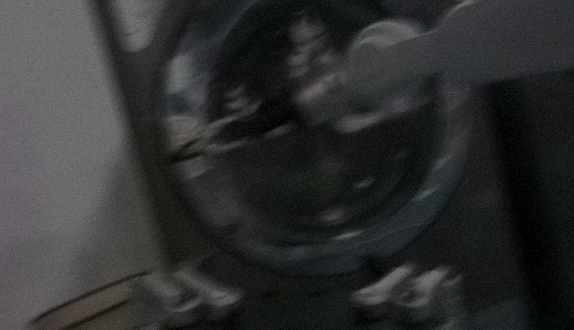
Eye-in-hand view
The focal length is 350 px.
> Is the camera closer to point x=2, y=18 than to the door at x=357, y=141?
no
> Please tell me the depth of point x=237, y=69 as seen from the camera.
I'd say 0.644 m.
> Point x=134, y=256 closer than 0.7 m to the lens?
no
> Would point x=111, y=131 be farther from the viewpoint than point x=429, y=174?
yes
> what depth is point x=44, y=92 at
It's 1.304 m away.
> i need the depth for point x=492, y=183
I'd say 0.729 m.
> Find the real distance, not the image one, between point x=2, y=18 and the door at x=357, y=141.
Straight line: 1.432 m.
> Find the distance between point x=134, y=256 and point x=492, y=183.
It's about 1.254 m.
